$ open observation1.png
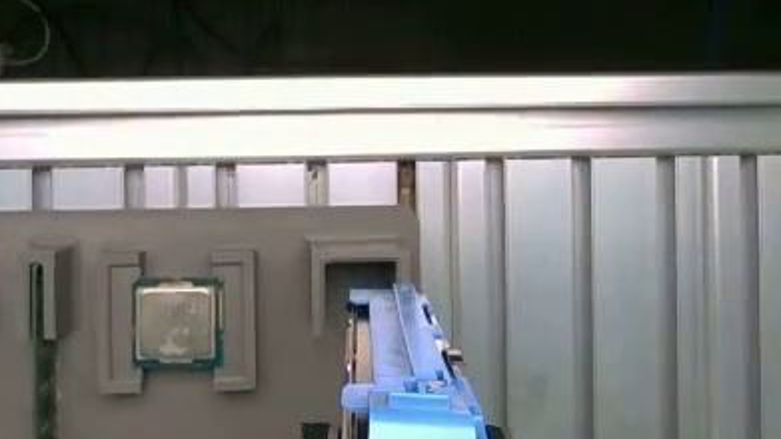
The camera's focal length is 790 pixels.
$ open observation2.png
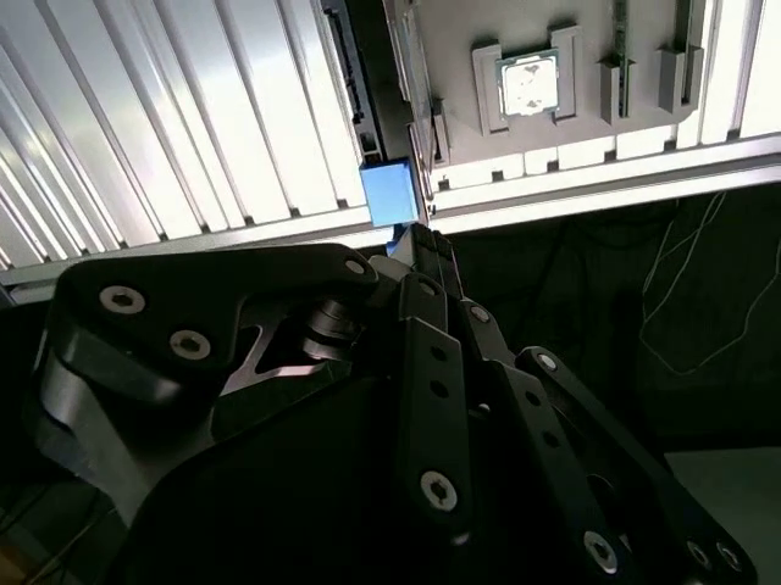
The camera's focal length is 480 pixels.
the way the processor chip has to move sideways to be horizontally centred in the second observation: left.
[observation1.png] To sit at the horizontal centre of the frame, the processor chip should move right.
